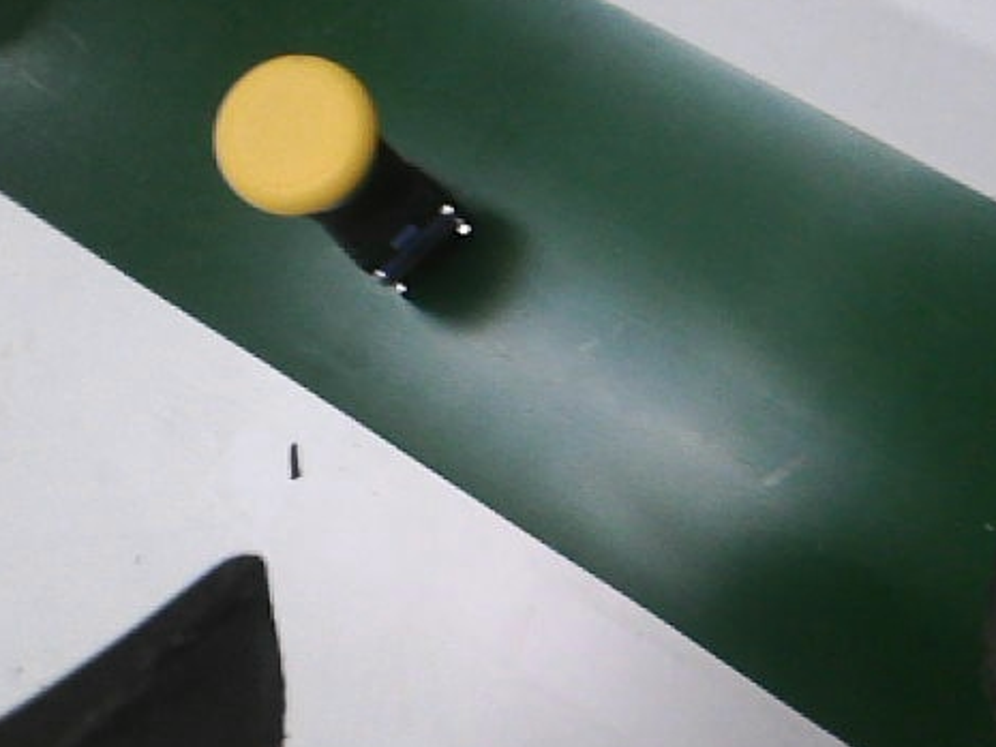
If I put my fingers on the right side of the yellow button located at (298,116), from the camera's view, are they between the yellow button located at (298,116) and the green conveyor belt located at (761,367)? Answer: yes
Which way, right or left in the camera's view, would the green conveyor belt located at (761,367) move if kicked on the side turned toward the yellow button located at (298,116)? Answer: right
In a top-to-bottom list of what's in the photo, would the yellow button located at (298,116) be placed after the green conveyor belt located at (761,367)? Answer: no
